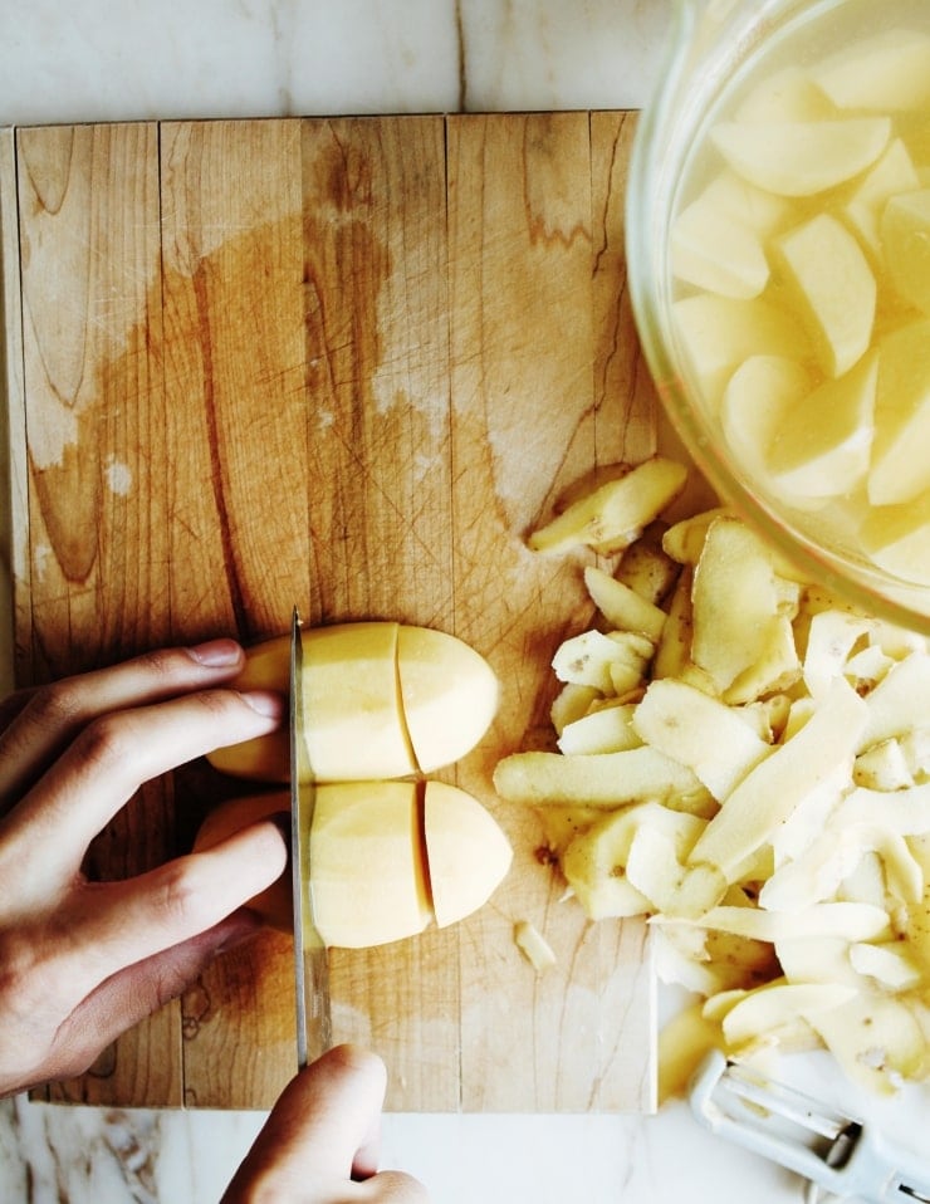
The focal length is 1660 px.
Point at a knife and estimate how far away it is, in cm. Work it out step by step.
Position in the image: (302, 875)
Endpoints: (294, 607), (313, 1060)
Size in pixels = sqrt((313 - 294)**2 + (1060 - 607)**2) = 453 px
Actual size ~ 14.6 cm
Distance = focal length * actual size / size in pixels = 1660 * 14.6 / 453 = 53.5 cm
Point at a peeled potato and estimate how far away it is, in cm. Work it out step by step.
Position in the image: (380, 857)
Endpoints: (194, 847), (510, 860)
Size in pixels = sqrt((510 - 194)**2 + (860 - 847)**2) = 316 px
Actual size ~ 10.3 cm
Distance = focal length * actual size / size in pixels = 1660 * 10.3 / 316 = 54.1 cm
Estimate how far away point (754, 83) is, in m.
0.48
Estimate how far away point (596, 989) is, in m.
0.56
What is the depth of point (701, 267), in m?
0.47
